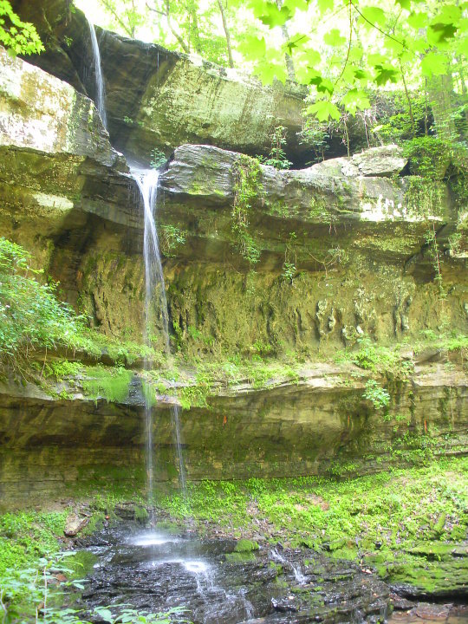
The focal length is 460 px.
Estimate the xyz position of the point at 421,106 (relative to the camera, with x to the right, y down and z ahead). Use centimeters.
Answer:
(514, -564, 1267)

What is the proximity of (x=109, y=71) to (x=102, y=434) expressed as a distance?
27.7 ft

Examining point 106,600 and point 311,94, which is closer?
point 106,600

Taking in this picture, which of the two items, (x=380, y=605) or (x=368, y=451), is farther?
(x=368, y=451)

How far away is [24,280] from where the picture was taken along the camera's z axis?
22.8 feet

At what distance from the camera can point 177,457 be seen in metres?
9.38

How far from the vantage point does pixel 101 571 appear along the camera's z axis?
6426mm

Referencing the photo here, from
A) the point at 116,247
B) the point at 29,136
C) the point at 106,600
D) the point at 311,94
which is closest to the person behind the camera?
the point at 106,600

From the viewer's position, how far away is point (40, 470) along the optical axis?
8.10 meters

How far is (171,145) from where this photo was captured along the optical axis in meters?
12.1

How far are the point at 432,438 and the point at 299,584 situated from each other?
5.73 m

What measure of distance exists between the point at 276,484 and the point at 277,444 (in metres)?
0.85

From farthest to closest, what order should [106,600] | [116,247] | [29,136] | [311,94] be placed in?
[311,94], [116,247], [29,136], [106,600]

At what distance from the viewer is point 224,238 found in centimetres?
1015

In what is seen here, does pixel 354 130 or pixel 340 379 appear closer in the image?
pixel 340 379

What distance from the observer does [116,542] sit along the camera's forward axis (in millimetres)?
7488

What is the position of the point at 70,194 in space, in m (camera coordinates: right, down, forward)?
(-3.01, -2.16, 8.51)

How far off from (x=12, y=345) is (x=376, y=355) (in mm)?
7846

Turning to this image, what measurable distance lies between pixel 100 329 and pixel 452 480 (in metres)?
8.23

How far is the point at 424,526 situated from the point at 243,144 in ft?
33.5

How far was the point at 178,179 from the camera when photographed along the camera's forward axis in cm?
904

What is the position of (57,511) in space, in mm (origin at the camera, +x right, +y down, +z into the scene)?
(-2963, 3356, 7770)

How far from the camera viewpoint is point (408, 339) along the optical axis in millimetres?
11758
